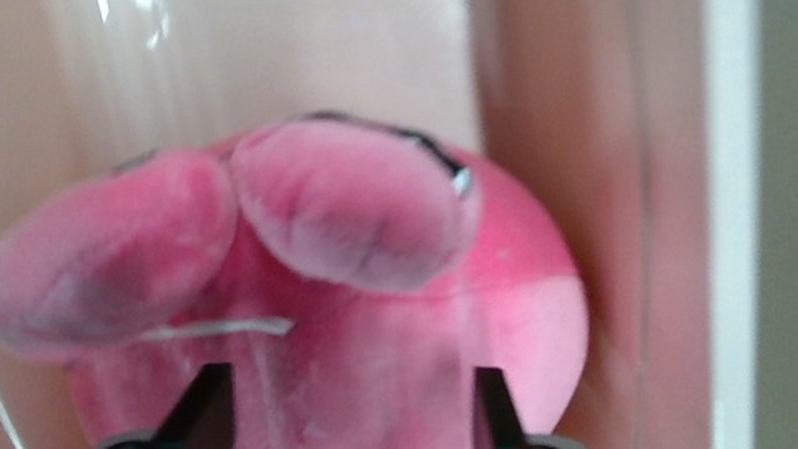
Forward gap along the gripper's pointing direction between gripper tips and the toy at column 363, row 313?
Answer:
approx. 9mm
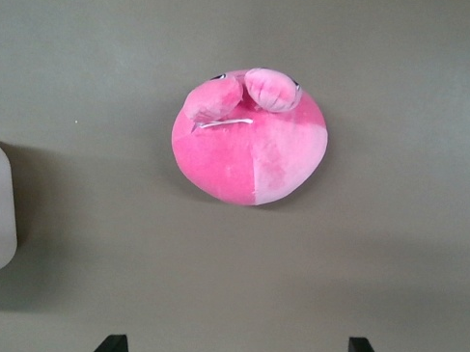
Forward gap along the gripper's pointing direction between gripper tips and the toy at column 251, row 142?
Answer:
approx. 233mm
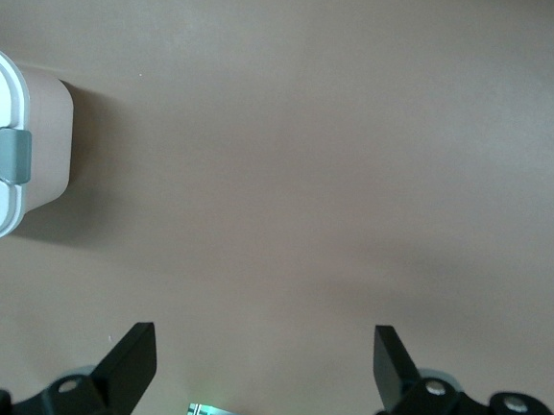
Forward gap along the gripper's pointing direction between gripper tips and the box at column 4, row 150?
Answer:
approx. 277mm
